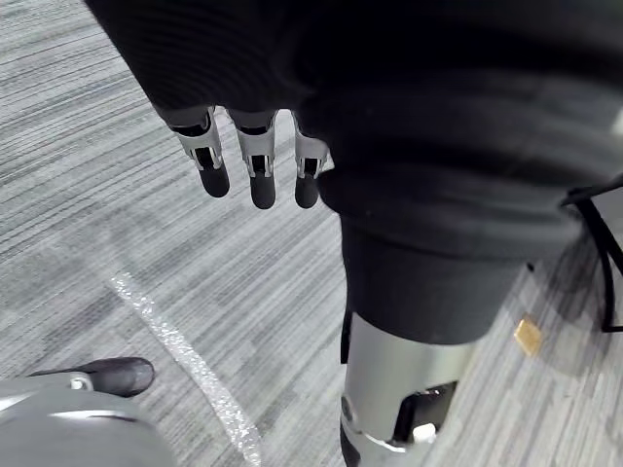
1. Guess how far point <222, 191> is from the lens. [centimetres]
18.9
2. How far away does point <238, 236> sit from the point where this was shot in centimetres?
68.1
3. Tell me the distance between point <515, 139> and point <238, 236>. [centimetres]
67.4
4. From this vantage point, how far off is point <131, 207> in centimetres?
60.4
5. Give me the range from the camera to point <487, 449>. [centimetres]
85.7
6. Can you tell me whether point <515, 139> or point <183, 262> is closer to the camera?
point <515, 139>
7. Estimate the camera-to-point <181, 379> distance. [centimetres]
55.4
